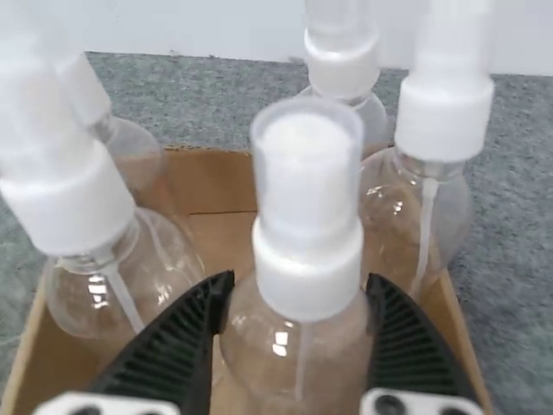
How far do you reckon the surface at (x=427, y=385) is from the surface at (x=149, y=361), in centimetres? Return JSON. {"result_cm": 6}
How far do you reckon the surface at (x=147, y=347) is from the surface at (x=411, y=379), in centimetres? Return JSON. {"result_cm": 6}
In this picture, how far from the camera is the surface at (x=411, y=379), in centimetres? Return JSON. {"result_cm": 8}
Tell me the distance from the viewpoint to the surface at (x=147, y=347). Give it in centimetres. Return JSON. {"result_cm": 9}
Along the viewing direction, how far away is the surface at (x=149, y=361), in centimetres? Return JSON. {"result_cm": 9}
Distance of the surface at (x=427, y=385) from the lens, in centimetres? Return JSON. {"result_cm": 8}
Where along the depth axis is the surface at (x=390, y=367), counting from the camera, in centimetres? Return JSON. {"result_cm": 9}
